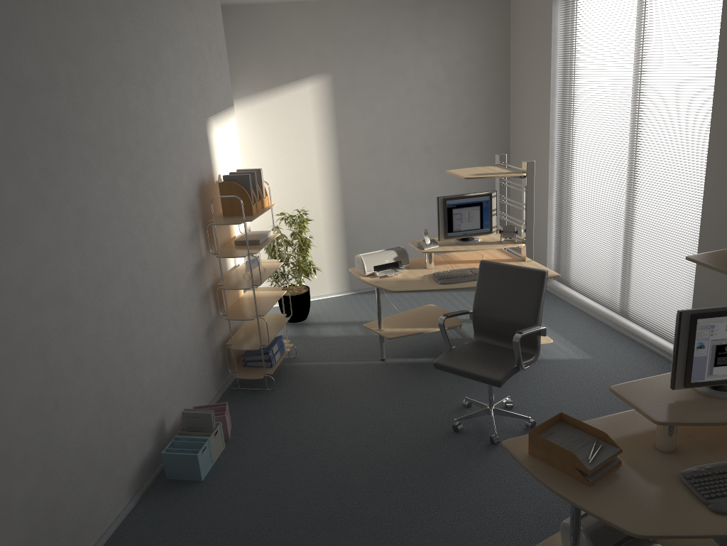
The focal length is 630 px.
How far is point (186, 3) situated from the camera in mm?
4496

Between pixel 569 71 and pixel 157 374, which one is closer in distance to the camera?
pixel 157 374

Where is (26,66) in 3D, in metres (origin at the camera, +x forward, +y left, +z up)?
(2.96, 1.58, 0.97)

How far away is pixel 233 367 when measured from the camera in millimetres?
5114

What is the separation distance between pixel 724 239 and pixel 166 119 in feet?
12.7

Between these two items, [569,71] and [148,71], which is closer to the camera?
[148,71]

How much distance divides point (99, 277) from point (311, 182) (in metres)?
3.28

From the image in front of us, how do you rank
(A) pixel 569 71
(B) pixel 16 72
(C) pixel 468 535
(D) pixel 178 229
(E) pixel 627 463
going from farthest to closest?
(A) pixel 569 71
(D) pixel 178 229
(C) pixel 468 535
(B) pixel 16 72
(E) pixel 627 463

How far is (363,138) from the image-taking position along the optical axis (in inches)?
256

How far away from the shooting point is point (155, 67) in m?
4.08

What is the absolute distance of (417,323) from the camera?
5.35 meters

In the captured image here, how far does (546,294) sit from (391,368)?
2.18 m

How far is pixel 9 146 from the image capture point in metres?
2.85

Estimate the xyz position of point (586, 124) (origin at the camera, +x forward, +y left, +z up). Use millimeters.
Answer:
(5723, -2023, 1352)

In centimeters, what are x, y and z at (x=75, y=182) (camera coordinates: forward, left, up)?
(330, 151, 47)

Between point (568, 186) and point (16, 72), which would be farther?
point (568, 186)

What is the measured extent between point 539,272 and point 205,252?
2441 mm

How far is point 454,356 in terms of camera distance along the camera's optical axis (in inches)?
162

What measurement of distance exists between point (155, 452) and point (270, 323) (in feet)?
5.10

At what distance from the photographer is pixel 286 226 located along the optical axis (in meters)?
6.28

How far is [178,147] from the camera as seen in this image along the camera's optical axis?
14.3 ft

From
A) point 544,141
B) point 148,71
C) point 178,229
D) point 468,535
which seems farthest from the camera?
point 544,141

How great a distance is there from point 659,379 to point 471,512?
1260 millimetres
